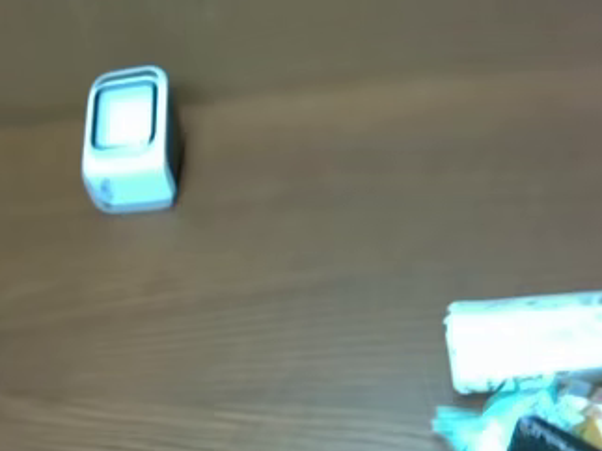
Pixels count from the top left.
How far off is the point at (416, 437) from whoever took this picture?
Answer: ~448 millimetres.
What's the depth to the point at (530, 66)?
Answer: ~661 millimetres.
Work out how far the point at (142, 118) is from the camera's viewpoint.
Answer: ~598 millimetres.
What distance separates the point at (306, 423) from the camera?
Answer: ~463 millimetres.
please estimate depth for the point at (519, 273)
Answer: ~517 millimetres.
